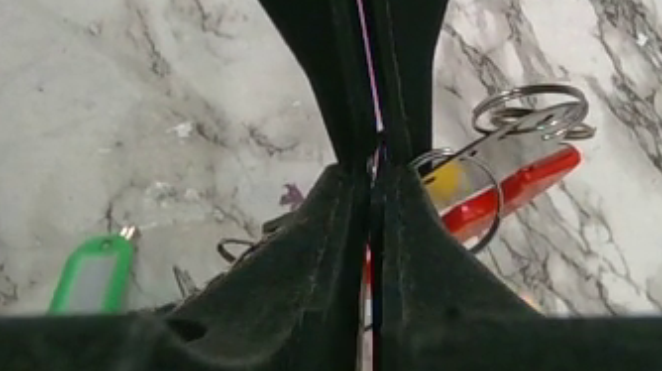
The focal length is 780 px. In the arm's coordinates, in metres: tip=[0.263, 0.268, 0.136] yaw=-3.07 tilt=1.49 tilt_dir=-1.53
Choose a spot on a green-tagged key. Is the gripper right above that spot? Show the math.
Green-tagged key: at (92, 286)
Going straight down, the gripper lands at: (259, 361)
Gap right in the image ≈ -0.054 m
Gap up in the image ≈ 0.015 m
Image right, in the arm's axes = (cos(yaw), sin(yaw)) = (cos(-3.07), sin(-3.07)) = (-0.997, -0.072)
Image up, in the arm's axes = (-sin(yaw), cos(yaw)) = (0.072, -0.997)
Move = gap right × image right + gap up × image up = -0.054 × (-0.997, -0.072) + 0.015 × (0.072, -0.997) = (0.055, -0.011) m
Goal = tip + move = (0.263, 0.268) + (0.055, -0.011) = (0.318, 0.257) m
Distance to move = √(0.055² + (-0.011)²) = 0.056 m
Lined up (within 0.02 m)? 0.056 ≥ 0.02, so no
